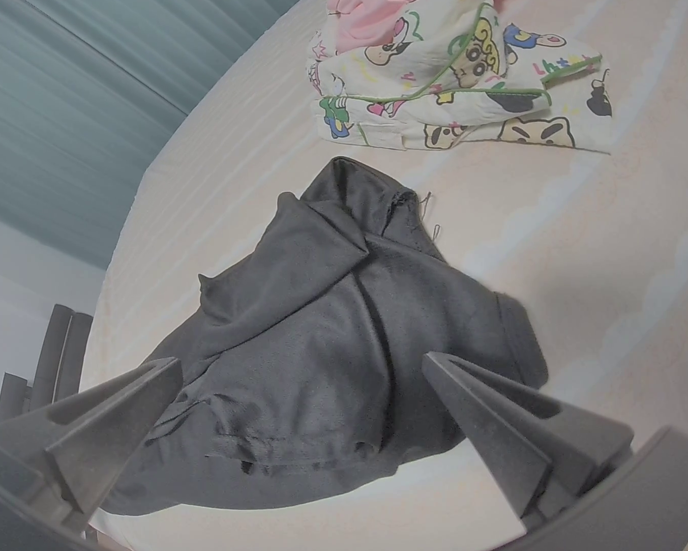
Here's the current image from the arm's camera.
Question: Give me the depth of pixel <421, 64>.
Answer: ~5.6 inches

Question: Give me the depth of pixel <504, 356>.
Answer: ~4.3 inches

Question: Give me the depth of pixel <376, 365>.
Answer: ~5.6 inches

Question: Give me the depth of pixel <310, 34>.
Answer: ~16.7 inches

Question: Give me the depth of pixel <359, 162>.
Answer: ~7.9 inches

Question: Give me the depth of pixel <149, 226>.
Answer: ~21.4 inches

